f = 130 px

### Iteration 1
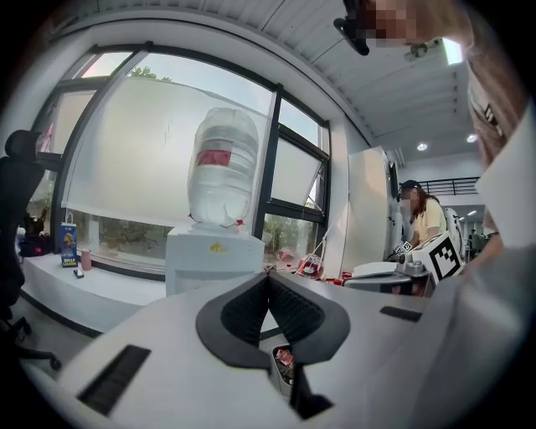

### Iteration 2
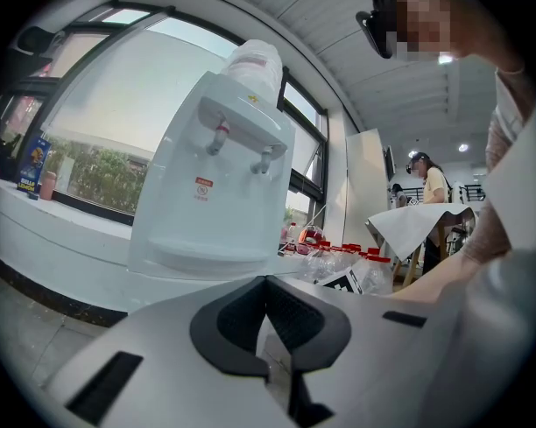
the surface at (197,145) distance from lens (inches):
9
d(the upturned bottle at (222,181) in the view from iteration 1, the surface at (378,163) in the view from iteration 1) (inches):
59
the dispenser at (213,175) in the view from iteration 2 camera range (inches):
10
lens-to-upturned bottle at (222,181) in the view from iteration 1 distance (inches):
15
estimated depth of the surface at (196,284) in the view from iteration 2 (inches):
8
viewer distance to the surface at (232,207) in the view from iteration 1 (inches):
16
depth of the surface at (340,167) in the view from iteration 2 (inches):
57
